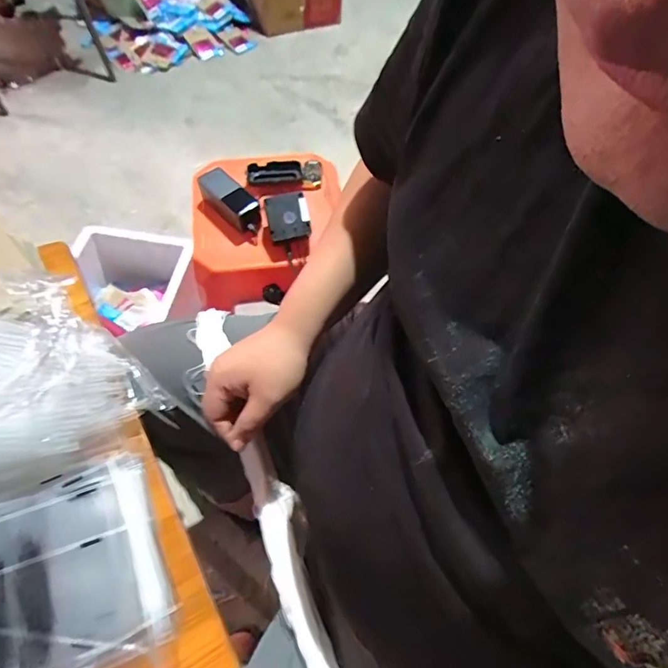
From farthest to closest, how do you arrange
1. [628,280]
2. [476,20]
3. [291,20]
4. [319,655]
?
[291,20] → [319,655] → [476,20] → [628,280]

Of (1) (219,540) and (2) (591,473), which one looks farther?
(1) (219,540)

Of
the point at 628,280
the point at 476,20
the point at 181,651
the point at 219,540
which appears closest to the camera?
the point at 628,280

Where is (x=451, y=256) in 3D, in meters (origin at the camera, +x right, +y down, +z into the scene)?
(0.072, -0.048, 0.276)

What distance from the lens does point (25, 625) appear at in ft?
1.02

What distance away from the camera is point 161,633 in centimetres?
32.1

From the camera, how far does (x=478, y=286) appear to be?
0.26 m

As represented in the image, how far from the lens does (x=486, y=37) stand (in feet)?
0.81

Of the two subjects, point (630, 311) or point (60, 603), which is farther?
point (60, 603)

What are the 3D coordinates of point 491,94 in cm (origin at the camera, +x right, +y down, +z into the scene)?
(8.5, -13.0, 24.4)

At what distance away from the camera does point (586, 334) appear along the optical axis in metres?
0.21

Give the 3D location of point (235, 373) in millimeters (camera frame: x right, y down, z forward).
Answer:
(-95, 38, 439)

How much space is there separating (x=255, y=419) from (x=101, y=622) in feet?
0.63

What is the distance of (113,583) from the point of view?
1.088 feet

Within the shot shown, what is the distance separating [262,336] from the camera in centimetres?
46.3

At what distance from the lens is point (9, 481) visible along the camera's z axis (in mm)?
356

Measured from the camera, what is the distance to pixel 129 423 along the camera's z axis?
38.3cm

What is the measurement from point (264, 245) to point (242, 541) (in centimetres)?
66.8

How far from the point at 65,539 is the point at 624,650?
355mm

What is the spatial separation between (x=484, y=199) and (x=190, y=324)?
1.466ft

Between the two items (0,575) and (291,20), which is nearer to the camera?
(0,575)

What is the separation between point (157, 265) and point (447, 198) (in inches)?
42.22

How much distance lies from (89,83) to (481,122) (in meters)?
2.14
